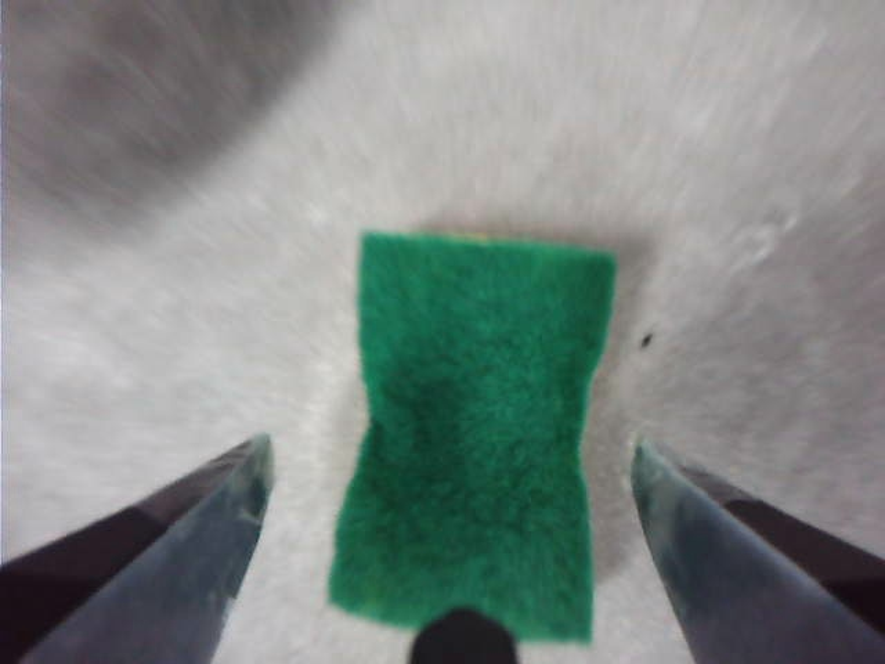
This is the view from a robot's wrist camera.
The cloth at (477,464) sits 0.030 metres from the gripper's fingertips.
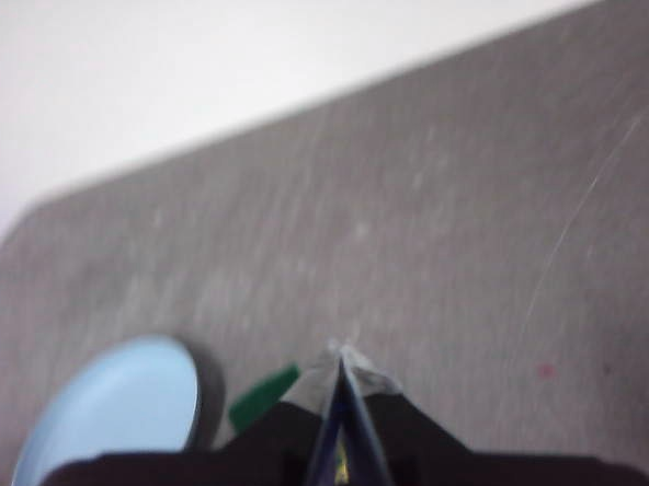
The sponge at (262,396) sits 0.275 metres from the gripper's fingertips.
